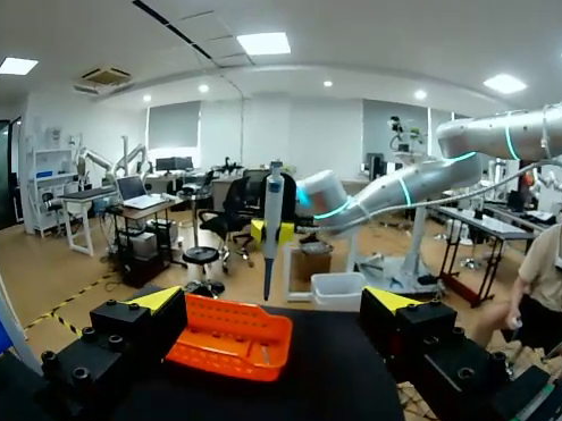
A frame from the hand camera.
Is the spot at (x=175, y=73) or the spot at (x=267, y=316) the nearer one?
spot at (x=267, y=316)

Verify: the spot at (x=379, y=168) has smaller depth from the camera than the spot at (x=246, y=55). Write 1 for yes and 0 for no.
0

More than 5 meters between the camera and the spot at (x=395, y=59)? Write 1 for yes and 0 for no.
0

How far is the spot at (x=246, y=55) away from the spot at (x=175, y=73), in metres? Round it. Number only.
1.4

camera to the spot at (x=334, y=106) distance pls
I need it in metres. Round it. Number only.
4.7

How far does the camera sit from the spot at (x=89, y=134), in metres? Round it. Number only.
3.7

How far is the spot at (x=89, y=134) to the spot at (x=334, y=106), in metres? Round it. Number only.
5.3

